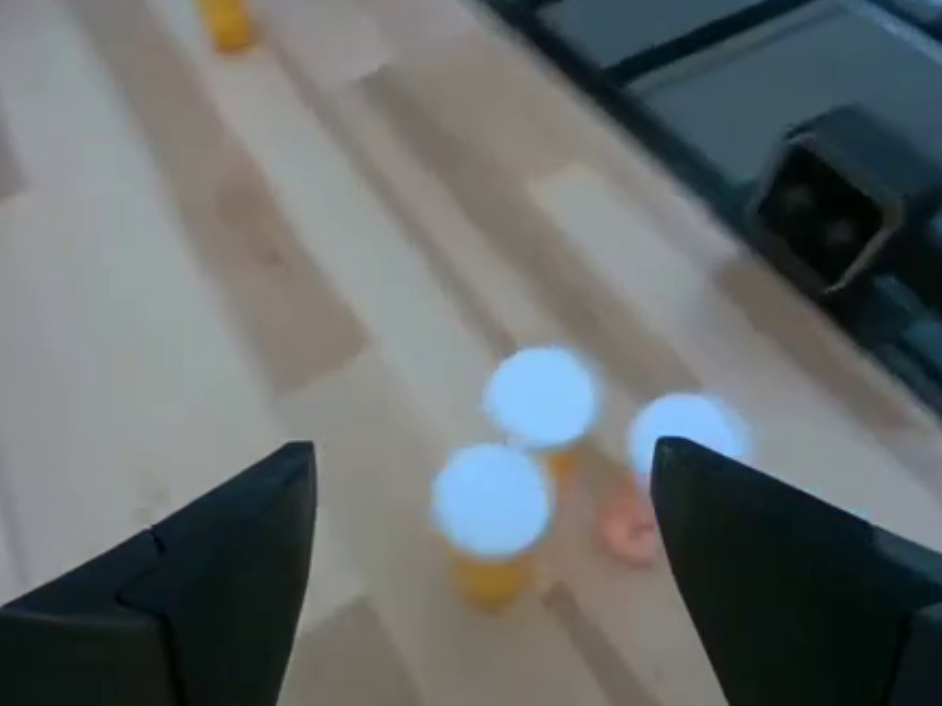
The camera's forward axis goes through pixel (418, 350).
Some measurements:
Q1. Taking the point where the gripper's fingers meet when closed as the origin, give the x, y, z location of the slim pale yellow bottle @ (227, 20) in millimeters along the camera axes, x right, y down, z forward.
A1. (-102, -177, 223)

